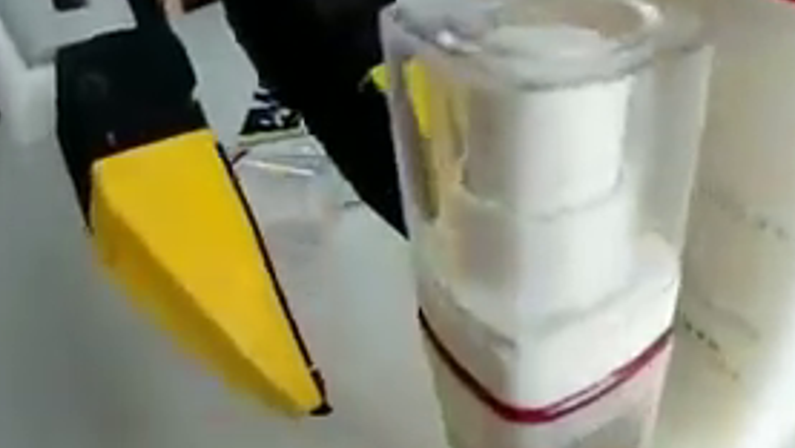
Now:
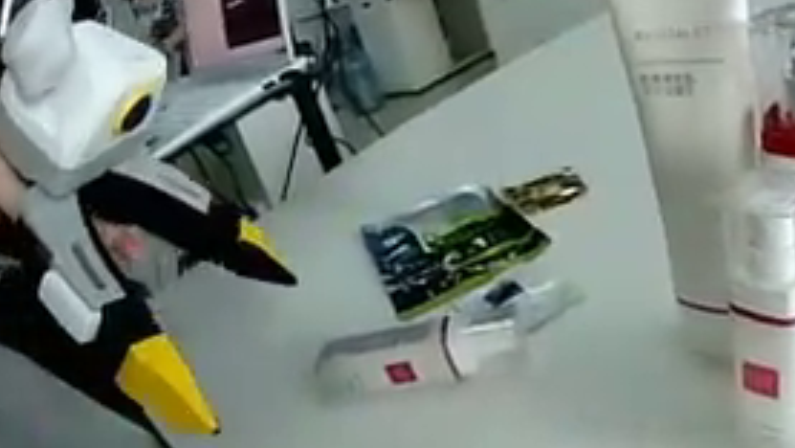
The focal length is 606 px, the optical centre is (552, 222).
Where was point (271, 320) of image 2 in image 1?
hidden
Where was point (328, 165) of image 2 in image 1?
out of view
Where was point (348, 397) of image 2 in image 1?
hidden
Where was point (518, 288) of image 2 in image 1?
hidden
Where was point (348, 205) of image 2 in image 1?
hidden
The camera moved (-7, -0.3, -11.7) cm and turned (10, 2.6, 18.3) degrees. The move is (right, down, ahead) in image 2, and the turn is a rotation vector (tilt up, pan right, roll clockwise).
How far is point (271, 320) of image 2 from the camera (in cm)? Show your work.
Same point in image 1: hidden, so can't triangulate
Depth: about 42.7 cm
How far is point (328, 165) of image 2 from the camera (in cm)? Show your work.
Same point in image 1: out of view, so can't triangulate
Depth: about 88.5 cm
